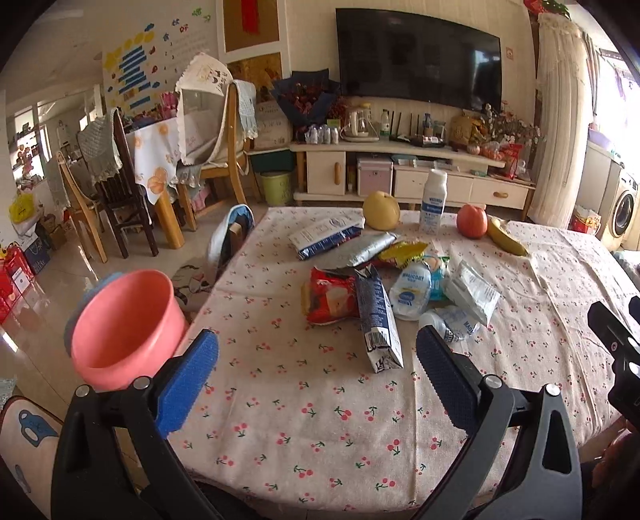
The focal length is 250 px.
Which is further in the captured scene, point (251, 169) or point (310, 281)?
point (251, 169)

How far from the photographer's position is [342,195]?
1.53 metres

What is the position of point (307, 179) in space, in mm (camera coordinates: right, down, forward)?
(-55, -522, 1499)

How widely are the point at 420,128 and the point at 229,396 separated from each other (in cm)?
184.8

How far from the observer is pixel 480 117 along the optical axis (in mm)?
1262

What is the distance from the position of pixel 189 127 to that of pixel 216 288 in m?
1.22

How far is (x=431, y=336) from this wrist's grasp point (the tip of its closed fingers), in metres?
0.06

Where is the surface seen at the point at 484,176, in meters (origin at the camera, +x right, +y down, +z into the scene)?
(1.136, -0.572, 1.301)

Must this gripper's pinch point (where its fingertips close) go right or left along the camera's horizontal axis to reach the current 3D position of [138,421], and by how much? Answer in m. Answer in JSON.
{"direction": "left", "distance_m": 0.050}

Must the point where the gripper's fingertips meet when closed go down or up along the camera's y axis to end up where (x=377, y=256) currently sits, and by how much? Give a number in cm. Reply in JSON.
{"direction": "up", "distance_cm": 4.2}

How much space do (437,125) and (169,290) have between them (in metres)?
1.81

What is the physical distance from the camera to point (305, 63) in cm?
126.8

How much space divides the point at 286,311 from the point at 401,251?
192mm

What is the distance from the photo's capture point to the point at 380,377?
0.25 meters

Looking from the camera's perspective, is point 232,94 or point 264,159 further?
point 264,159

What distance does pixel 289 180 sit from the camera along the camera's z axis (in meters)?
1.59

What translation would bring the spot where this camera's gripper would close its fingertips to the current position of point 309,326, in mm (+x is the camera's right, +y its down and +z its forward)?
(-9, 51, 185)

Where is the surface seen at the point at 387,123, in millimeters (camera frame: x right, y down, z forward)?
(480, -925, 1417)

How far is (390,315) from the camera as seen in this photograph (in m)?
0.26

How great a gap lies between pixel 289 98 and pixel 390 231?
48.79 inches

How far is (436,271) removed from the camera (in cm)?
35.2

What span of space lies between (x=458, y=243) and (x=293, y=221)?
1.219ft

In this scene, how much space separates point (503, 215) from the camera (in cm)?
143.8

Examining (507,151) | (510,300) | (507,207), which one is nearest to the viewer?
(510,300)

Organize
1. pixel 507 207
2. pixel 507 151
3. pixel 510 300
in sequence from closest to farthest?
pixel 510 300 → pixel 507 151 → pixel 507 207

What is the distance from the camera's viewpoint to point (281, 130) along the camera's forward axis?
4.756 ft

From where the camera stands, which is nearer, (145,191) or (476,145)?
(145,191)
